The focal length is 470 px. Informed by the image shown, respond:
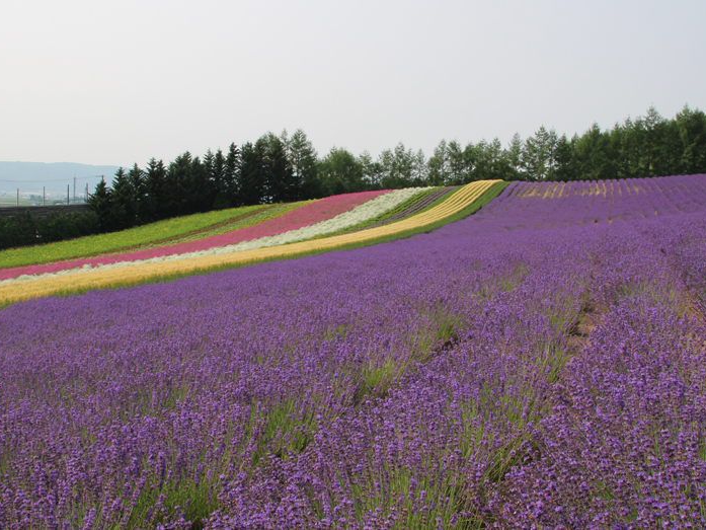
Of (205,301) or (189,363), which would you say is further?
(205,301)

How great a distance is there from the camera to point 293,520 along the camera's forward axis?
1.42 meters

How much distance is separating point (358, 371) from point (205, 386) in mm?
996

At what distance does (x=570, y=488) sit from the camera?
149 cm

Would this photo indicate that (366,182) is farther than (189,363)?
Yes

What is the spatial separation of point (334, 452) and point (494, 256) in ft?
19.5

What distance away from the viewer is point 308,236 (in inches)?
993

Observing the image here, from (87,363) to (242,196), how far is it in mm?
45552

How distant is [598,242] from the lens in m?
7.84

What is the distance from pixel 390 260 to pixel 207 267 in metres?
6.02

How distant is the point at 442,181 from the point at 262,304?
67452mm

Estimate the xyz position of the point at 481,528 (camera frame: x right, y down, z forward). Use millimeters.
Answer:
(517, 1057, 1894)

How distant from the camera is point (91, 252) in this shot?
84.1 feet

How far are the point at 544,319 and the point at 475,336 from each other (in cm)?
51

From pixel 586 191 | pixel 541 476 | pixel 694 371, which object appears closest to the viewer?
pixel 541 476

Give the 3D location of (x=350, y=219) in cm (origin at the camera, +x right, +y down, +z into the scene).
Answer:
(-12, -293, 3031)

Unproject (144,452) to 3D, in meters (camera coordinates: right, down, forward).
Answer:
(-0.91, 0.82, 2.06)

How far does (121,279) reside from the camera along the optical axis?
11.1m

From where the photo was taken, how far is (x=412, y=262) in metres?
8.02

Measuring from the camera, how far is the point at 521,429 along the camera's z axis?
2153 millimetres

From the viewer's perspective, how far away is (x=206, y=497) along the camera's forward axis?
2.05 metres

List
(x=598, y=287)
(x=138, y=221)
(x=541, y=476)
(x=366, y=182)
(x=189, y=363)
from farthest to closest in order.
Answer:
(x=366, y=182)
(x=138, y=221)
(x=598, y=287)
(x=189, y=363)
(x=541, y=476)

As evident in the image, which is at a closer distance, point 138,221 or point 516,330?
point 516,330
